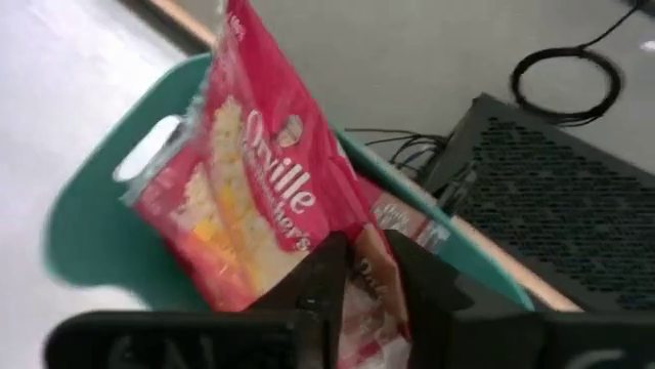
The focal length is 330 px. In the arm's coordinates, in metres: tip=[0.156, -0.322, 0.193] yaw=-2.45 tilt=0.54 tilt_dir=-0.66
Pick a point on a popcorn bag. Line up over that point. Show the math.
Popcorn bag: at (365, 269)
Where the gripper would land: (360, 243)
Offset right in the image: about 0.001 m
Offset up in the image: about -0.008 m
Image right, in the arm's axes = (cos(yaw), sin(yaw)) = (cos(-2.45), sin(-2.45)) = (-0.770, -0.638)
Image up, in the arm's axes = (-sin(yaw), cos(yaw)) = (0.638, -0.770)
Move = offset right * image right + offset up * image up = 0.001 * (-0.770, -0.638) + (-0.008) * (0.638, -0.770) = (-0.006, 0.006) m
Goal = tip + move = (0.156, -0.322) + (-0.006, 0.006) = (0.150, -0.316) m
Length of the move = sqrt((-0.006)^2 + 0.006^2) = 0.008 m
Already lined up (within 0.02 m)? 0.008 < 0.02, so yes
